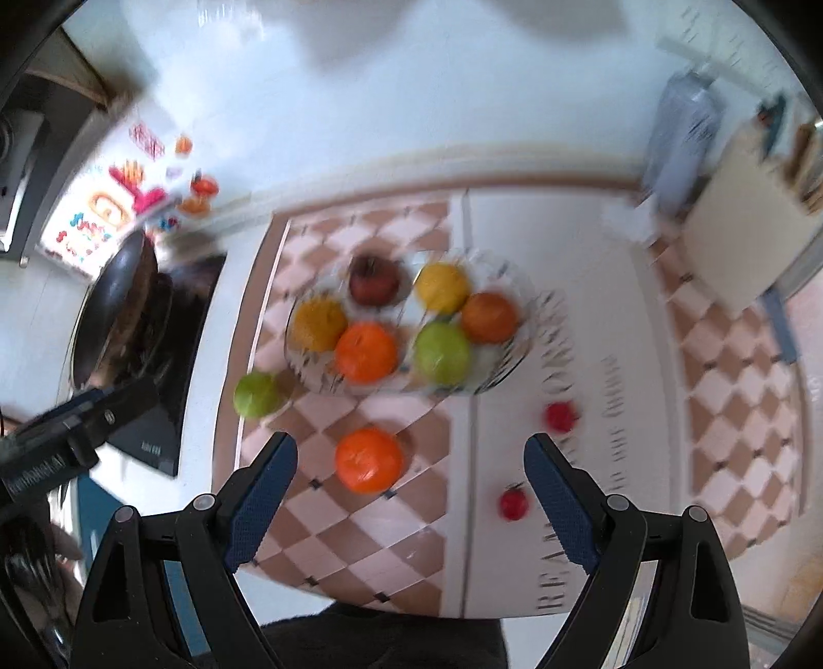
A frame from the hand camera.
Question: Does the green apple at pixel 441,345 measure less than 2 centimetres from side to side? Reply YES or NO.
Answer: NO

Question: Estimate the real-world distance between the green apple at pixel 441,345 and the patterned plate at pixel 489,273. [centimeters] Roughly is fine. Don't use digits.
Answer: eleven centimetres

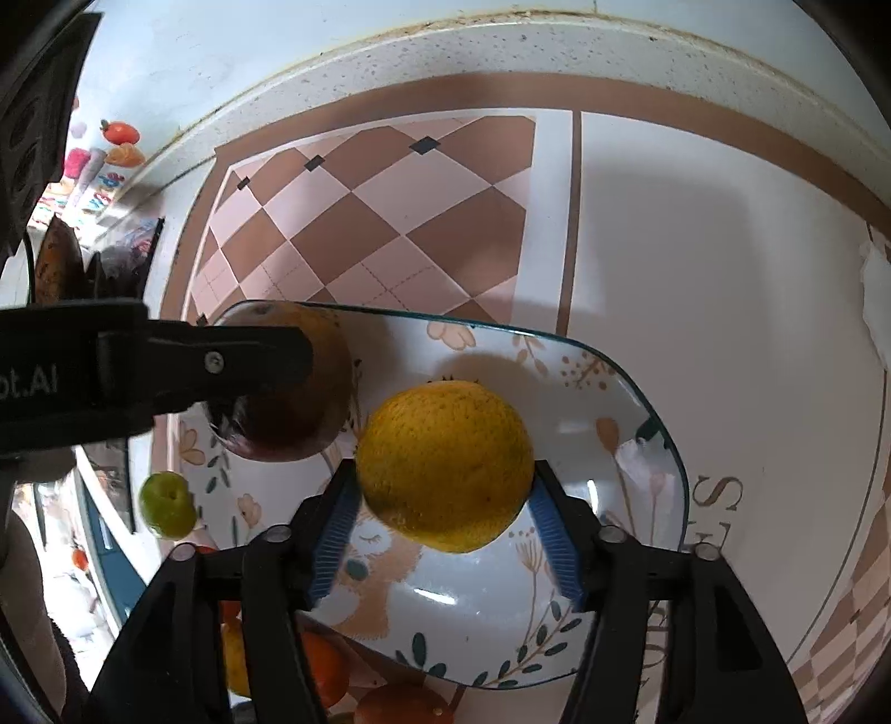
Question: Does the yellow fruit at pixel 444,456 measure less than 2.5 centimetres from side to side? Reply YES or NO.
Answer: NO

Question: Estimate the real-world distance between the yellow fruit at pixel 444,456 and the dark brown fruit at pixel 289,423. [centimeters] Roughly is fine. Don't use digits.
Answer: six centimetres

